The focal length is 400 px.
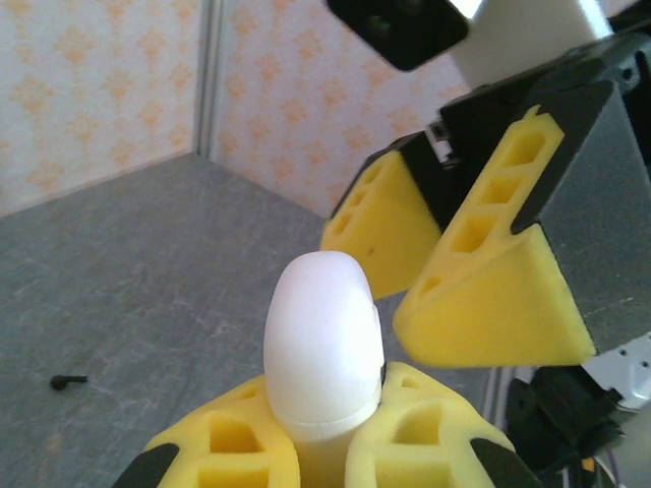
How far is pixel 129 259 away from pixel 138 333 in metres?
0.140

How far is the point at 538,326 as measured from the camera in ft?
0.273

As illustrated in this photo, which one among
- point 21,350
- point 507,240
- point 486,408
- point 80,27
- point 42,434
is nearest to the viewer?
point 507,240

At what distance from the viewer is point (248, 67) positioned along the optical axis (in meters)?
0.790

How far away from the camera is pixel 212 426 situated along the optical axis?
0.227 ft

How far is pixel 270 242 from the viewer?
0.691 meters

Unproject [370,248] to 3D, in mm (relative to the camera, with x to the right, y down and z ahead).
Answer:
(19, 1, 151)

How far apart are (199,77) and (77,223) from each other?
1.289 feet

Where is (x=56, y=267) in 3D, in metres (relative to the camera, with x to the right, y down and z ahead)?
(-0.351, 0.030, 0.527)

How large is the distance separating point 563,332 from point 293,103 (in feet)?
2.509

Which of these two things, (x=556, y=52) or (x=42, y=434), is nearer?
(x=556, y=52)

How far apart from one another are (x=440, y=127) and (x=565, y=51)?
5.7 centimetres

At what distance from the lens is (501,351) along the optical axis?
0.289 feet

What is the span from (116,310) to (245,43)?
0.557 meters

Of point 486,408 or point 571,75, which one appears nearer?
point 571,75

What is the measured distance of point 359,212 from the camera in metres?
0.150

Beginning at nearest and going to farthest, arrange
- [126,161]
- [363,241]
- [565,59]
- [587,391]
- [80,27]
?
[565,59] → [363,241] → [587,391] → [80,27] → [126,161]

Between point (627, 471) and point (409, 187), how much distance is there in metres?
0.582

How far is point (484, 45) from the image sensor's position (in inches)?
5.38

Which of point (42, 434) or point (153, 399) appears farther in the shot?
point (153, 399)

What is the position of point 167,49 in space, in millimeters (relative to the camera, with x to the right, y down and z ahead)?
(-279, -356, 722)

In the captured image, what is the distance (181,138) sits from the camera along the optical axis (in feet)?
2.824

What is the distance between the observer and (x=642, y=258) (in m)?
0.086
